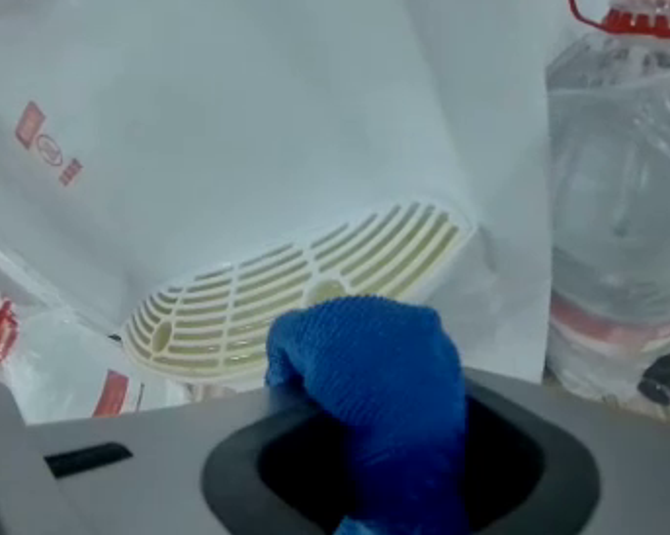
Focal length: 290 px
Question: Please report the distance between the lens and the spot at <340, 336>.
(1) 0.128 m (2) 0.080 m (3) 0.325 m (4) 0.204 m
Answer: 2

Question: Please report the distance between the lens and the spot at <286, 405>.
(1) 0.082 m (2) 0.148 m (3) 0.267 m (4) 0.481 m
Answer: 1

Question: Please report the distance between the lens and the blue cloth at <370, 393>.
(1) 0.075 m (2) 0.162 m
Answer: 1

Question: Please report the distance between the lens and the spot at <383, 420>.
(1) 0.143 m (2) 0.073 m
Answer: 2

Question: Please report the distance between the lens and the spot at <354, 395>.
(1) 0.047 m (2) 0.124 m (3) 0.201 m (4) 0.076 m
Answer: 4

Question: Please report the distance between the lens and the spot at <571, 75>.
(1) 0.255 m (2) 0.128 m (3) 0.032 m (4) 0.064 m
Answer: 2

